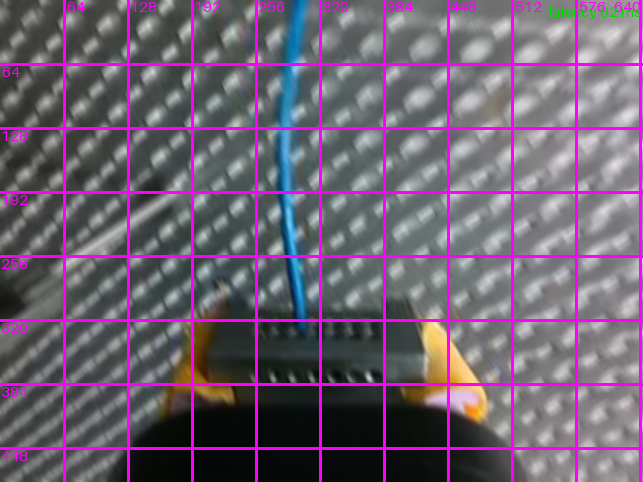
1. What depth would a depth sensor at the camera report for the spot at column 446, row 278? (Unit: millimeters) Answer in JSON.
{"answer_mm": 282}
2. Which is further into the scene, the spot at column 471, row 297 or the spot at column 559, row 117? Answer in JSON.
{"answer": "spot at column 471, row 297"}
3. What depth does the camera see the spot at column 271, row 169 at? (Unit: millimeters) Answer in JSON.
{"answer_mm": 281}
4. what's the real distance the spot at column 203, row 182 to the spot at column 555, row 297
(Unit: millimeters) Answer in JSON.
{"answer_mm": 171}
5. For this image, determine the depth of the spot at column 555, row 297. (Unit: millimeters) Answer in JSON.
{"answer_mm": 273}
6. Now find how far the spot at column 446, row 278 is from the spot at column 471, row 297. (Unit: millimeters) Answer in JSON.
{"answer_mm": 15}
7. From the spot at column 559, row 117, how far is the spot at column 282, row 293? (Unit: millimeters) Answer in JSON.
{"answer_mm": 151}
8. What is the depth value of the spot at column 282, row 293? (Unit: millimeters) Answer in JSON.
{"answer_mm": 307}
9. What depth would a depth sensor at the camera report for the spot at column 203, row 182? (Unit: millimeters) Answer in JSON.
{"answer_mm": 292}
